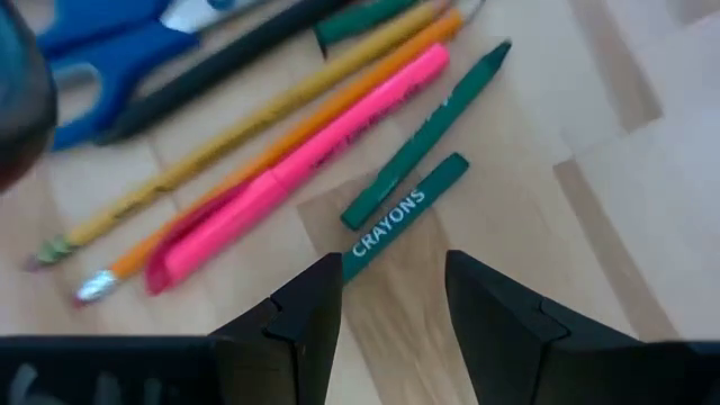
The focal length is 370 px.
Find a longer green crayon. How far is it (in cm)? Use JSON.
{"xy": [425, 133], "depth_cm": 12.9}
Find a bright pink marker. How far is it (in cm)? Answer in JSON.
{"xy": [299, 169], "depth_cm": 13.0}
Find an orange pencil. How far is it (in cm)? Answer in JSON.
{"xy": [286, 142], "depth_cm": 13.4}
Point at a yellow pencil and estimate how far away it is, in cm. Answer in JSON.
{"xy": [243, 128], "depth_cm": 13.6}
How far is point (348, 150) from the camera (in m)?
0.136
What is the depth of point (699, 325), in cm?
12.3
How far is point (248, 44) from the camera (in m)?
0.136
